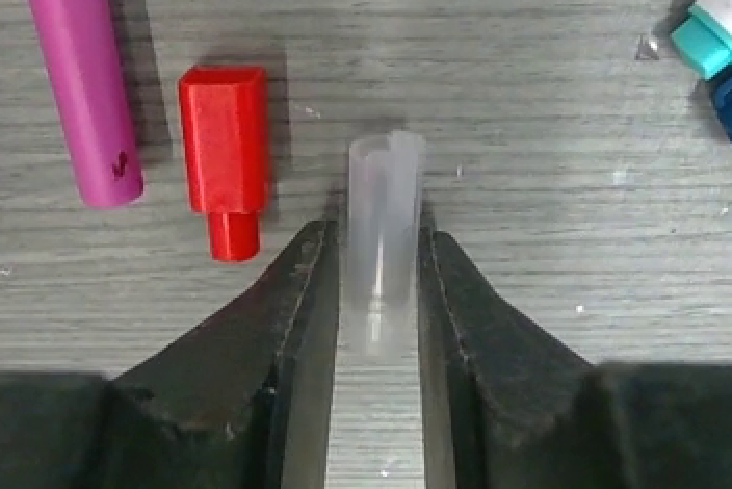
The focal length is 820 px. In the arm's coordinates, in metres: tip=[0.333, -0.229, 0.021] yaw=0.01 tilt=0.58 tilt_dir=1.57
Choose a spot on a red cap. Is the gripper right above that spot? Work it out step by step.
Red cap: pixel (225, 115)
Where the gripper would land: (373, 243)
Offset right in the picture: about -0.025 m
Offset up in the picture: about 0.025 m
Picture right, in the arm's axes = (cos(yaw), sin(yaw)) = (cos(0.01), sin(0.01)) = (1.000, 0.010)
Picture up, in the arm's axes = (-sin(yaw), cos(yaw)) = (-0.010, 1.000)
Move = offset right * picture right + offset up * picture up = -0.025 * (1.000, 0.010) + 0.025 * (-0.010, 1.000) = (-0.025, 0.025) m
Goal = tip + move = (0.333, -0.229) + (-0.025, 0.025) = (0.308, -0.204) m
Length of the move = sqrt((-0.025)^2 + 0.025^2) = 0.035 m
Lined up (within 0.02 m)? 0.035 >= 0.02, so no
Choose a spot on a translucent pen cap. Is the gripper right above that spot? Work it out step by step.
Translucent pen cap: pixel (377, 319)
Where the gripper would land: (373, 243)
Offset right in the picture: about 0.001 m
Offset up in the picture: about -0.016 m
Picture right, in the arm's axes = (cos(yaw), sin(yaw)) = (cos(0.01), sin(0.01)) = (1.000, 0.010)
Picture up, in the arm's axes = (-sin(yaw), cos(yaw)) = (-0.010, 1.000)
Move = offset right * picture right + offset up * picture up = 0.001 * (1.000, 0.010) + (-0.016) * (-0.010, 1.000) = (0.001, -0.016) m
Goal = tip + move = (0.333, -0.229) + (0.001, -0.016) = (0.334, -0.245) m
Length of the move = sqrt(0.001^2 + (-0.016)^2) = 0.016 m
Lined up (within 0.02 m)? 0.016 < 0.02, so yes
